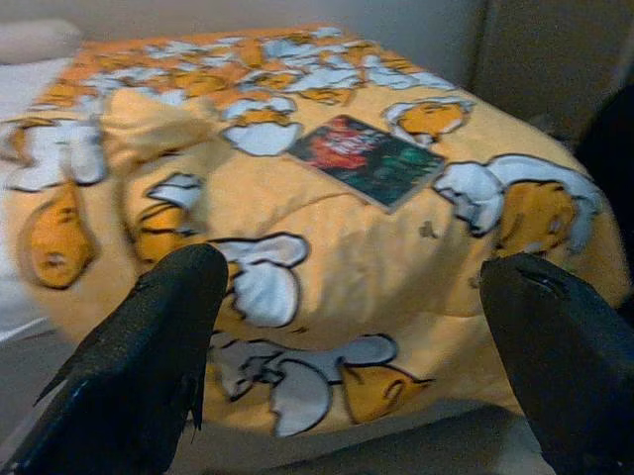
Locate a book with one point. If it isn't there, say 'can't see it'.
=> column 368, row 158
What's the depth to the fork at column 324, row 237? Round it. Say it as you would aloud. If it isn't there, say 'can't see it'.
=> can't see it
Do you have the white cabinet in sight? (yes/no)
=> no
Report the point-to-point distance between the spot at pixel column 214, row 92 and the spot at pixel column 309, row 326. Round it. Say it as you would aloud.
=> fifty-eight centimetres
